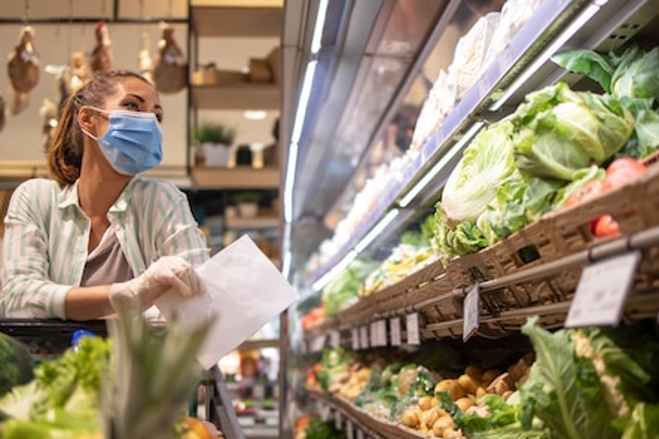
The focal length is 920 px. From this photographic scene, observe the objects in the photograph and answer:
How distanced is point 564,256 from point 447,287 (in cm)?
99

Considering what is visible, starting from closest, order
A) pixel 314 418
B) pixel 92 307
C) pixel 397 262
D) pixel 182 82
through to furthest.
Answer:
pixel 92 307 < pixel 397 262 < pixel 314 418 < pixel 182 82

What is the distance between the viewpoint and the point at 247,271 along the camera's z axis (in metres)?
2.25

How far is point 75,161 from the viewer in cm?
299

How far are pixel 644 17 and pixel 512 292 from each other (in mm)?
641

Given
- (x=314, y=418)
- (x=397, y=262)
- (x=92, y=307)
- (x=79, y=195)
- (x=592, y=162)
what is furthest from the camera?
(x=314, y=418)

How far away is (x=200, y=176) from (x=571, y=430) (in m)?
6.86

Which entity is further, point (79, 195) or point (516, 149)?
point (79, 195)

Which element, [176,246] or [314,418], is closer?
[176,246]

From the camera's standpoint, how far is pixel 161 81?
7.50 metres

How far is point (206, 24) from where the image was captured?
324 inches

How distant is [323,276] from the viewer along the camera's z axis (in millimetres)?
5778

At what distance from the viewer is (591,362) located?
174 cm

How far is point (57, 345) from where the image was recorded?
2.25 meters

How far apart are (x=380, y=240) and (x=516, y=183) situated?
274 centimetres

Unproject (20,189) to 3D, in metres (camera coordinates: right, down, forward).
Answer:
(-0.92, -0.09, 2.74)

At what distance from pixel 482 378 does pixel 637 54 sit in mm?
1466

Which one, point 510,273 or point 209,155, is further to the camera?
point 209,155

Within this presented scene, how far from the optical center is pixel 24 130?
35.4ft

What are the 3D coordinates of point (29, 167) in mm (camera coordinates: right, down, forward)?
(-3054, -529, 9393)

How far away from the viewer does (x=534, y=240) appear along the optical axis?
1784mm

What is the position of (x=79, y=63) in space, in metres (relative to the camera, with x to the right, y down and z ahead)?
(-2.04, -1.27, 7.56)

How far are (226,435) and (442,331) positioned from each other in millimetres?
1340
